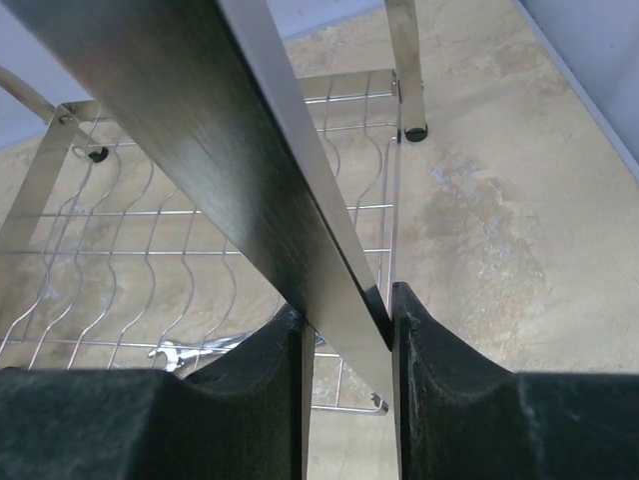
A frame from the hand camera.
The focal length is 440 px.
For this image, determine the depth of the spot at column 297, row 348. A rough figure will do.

10 centimetres.

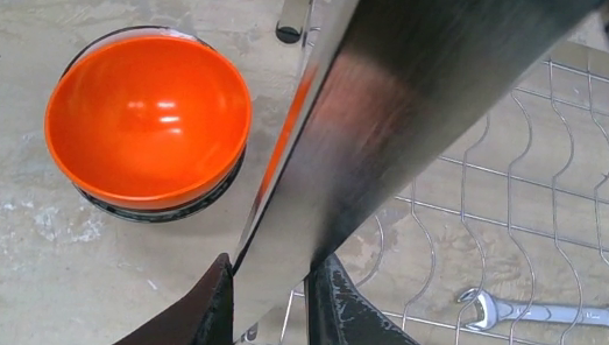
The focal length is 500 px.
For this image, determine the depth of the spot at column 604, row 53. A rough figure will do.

52 centimetres.

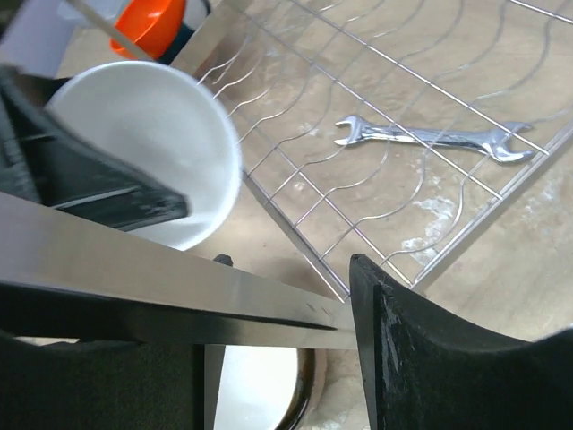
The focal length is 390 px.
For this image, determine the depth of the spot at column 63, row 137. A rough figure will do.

21 centimetres.

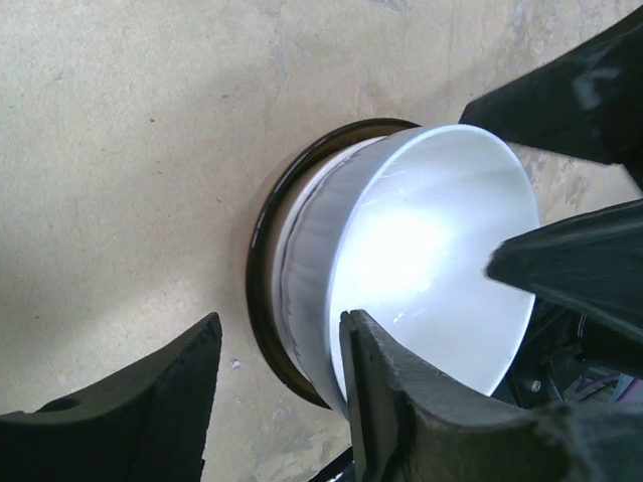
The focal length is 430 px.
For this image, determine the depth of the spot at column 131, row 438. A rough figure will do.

7 centimetres.

